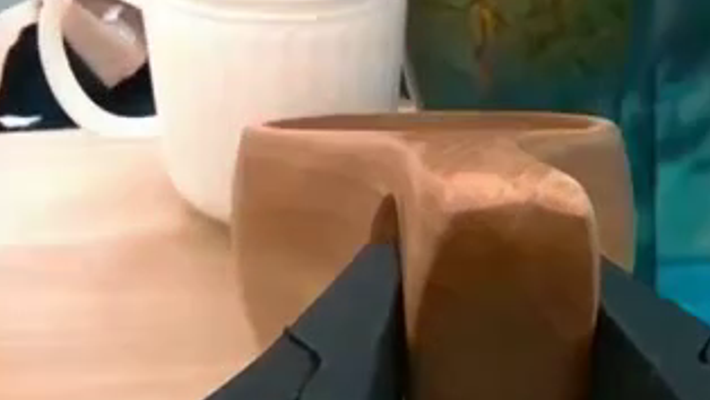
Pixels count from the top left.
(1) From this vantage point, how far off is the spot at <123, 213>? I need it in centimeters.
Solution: 27.0 cm, roughly.
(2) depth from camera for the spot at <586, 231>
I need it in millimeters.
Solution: Somewhere near 77 mm.
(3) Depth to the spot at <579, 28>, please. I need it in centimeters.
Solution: The depth is 22.6 cm.
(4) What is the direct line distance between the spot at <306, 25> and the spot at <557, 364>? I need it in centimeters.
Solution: 14.7 cm or so.
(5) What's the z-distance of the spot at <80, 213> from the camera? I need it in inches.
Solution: The depth is 10.6 in.
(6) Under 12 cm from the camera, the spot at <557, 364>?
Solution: yes
